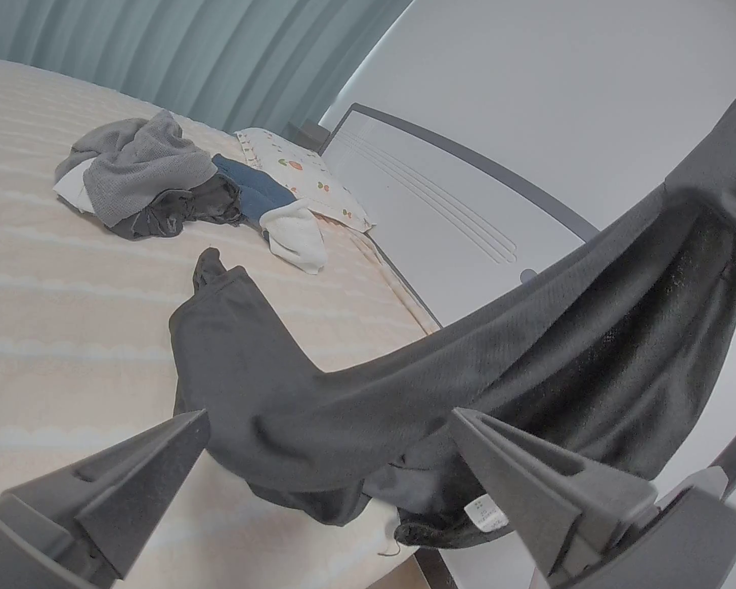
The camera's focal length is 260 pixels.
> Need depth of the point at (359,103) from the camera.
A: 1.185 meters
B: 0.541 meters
A
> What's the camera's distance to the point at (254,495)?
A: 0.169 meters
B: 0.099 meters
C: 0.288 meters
A
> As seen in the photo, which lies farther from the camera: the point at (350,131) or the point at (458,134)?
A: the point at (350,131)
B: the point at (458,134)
A
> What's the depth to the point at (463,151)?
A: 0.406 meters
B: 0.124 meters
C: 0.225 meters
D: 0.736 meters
D
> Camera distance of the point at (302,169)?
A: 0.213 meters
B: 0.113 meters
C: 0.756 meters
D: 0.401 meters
C
